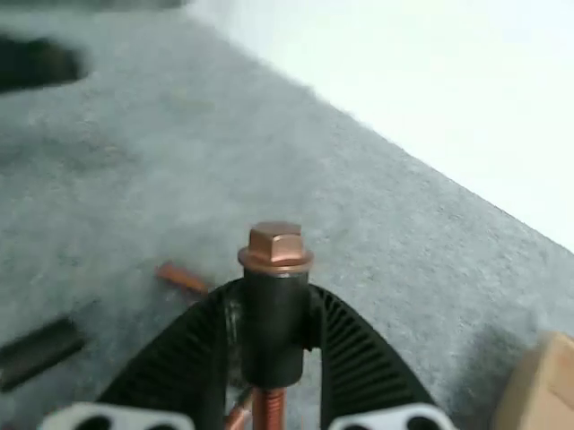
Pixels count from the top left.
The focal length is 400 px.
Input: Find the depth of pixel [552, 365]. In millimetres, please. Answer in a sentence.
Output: In this image, the depth of pixel [552, 365] is roughly 241 mm.
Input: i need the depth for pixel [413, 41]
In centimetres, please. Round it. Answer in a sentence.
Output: Pixel [413, 41] is at a depth of 42 cm.
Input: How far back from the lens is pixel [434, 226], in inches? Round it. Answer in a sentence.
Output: The estimated depth of pixel [434, 226] from the camera is 15 in.
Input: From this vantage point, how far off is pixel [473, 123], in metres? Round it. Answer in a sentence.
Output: Pixel [473, 123] lies at roughly 0.43 m from the camera.
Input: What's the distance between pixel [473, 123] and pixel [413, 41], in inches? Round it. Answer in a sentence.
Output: The vector from pixel [473, 123] to pixel [413, 41] has a length of 4 in.
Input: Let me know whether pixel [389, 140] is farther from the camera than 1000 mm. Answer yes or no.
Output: no
